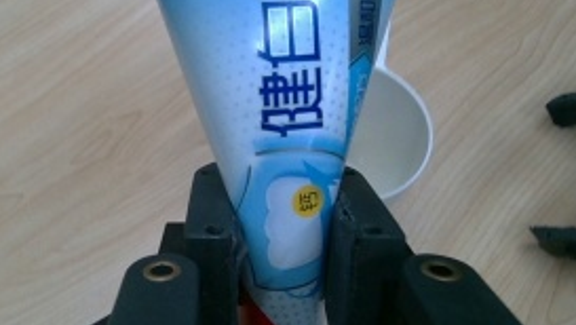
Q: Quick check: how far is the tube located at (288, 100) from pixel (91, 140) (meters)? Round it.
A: About 0.27 m
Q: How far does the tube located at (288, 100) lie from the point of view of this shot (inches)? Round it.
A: About 3 in
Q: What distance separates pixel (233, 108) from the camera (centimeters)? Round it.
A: About 8 cm
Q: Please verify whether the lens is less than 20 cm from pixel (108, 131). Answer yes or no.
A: No
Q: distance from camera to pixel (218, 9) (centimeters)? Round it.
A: About 8 cm
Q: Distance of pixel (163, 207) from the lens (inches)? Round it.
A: About 12 in
